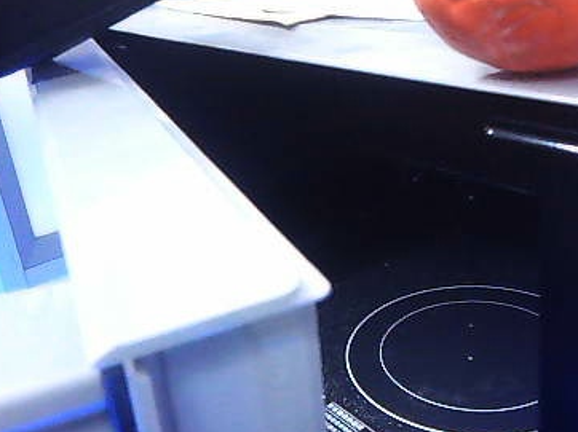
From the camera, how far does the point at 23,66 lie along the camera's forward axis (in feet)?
0.80

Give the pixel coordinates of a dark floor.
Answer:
[451,369]

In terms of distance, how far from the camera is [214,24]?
0.32m

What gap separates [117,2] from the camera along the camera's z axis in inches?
9.33

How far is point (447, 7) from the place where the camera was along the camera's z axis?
0.16 metres

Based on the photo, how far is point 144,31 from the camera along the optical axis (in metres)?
0.32
